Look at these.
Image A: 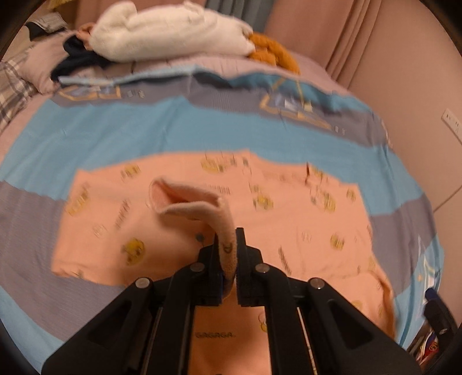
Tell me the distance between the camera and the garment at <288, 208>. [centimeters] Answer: 22.4
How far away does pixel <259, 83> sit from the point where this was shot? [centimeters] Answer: 43.4
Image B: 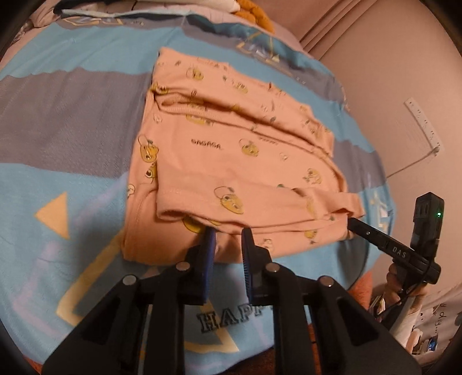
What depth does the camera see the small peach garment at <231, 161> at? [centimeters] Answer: 18.1
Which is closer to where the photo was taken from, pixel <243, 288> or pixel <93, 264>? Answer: pixel <93, 264>
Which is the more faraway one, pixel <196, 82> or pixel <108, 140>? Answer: pixel <196, 82>
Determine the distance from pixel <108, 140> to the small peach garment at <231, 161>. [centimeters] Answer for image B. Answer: 12.4
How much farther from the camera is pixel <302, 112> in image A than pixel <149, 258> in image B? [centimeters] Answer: 36.2
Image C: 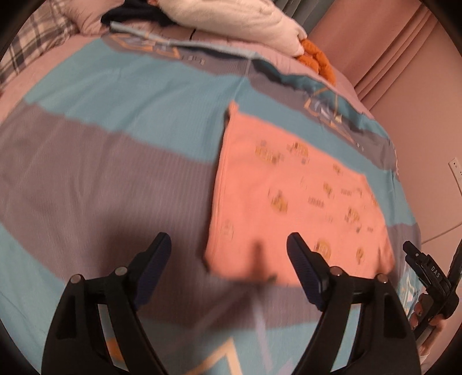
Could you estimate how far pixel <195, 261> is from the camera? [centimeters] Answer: 14.2
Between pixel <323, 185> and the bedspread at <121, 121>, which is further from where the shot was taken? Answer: pixel <323, 185>
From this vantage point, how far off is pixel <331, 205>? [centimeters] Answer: 23.2
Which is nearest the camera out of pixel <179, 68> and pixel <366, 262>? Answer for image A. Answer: pixel <366, 262>
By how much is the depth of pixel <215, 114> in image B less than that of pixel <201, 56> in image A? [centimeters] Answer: 19.3
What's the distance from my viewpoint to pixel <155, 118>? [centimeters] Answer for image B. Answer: 15.9
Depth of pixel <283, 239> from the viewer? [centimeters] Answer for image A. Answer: 19.3
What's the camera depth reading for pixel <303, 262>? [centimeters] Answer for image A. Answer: 18.0
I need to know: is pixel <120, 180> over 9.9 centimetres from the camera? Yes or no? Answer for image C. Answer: Yes.
